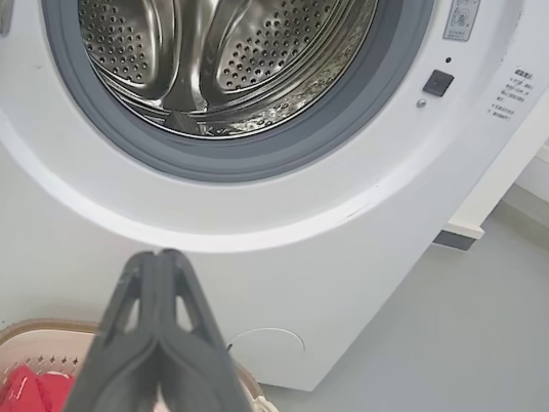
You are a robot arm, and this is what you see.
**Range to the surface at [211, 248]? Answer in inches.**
About 22 in.

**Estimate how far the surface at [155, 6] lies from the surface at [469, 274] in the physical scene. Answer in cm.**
About 104 cm.

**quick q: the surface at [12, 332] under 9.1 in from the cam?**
No.

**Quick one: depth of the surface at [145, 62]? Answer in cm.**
About 82 cm.

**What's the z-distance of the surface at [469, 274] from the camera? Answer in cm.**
About 139 cm.

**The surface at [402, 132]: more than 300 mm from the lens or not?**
Yes.

